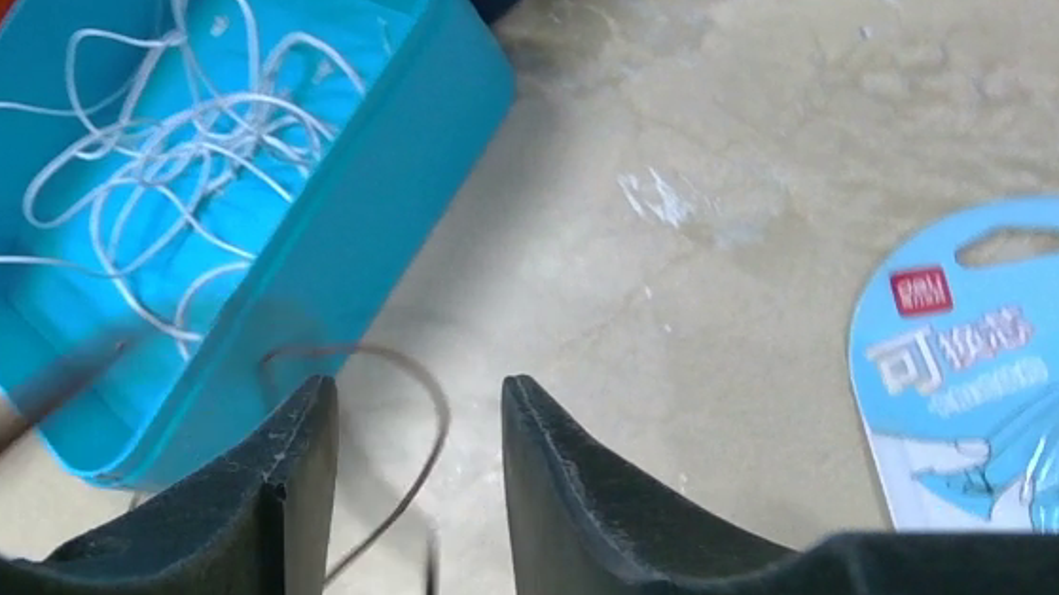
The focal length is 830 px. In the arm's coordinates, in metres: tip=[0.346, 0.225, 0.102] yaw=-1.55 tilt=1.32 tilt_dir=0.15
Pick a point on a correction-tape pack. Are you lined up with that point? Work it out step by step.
Correction-tape pack: pixel (1033, 349)
Spot straight below the gripper: (574, 479)
Offset right in the image: about 0.111 m
Offset up in the image: about 0.020 m
Image right, in the arm's axes = (cos(yaw), sin(yaw)) = (cos(-1.55), sin(-1.55)) = (0.021, -1.000)
Image up, in the arm's axes = (-sin(yaw), cos(yaw)) = (1.000, 0.021)
Move = offset right * image right + offset up * image up = 0.111 * (0.021, -1.000) + 0.020 * (1.000, 0.021) = (0.022, -0.111) m
New position = tip + move = (0.346, 0.225) + (0.022, -0.111) = (0.368, 0.114) m
Distance to move = sqrt(0.022^2 + (-0.111)^2) = 0.113 m
Lined up (within 0.02 m)? 0.113 >= 0.02, so no
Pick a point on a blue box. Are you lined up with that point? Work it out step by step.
Blue box: pixel (368, 199)
Spot straight below the gripper: (574, 479)
Offset right in the image: about -0.043 m
Offset up in the image: about 0.079 m
Image right, in the arm's axes = (cos(yaw), sin(yaw)) = (cos(-1.55), sin(-1.55)) = (0.021, -1.000)
Image up, in the arm's axes = (-sin(yaw), cos(yaw)) = (1.000, 0.021)
Move = offset right * image right + offset up * image up = -0.043 * (0.021, -1.000) + 0.079 * (1.000, 0.021) = (0.078, 0.045) m
New position = tip + move = (0.346, 0.225) + (0.078, 0.045) = (0.424, 0.270) m
Distance to move = sqrt(0.078^2 + 0.045^2) = 0.090 m
Lined up (within 0.02 m)? 0.090 >= 0.02, so no
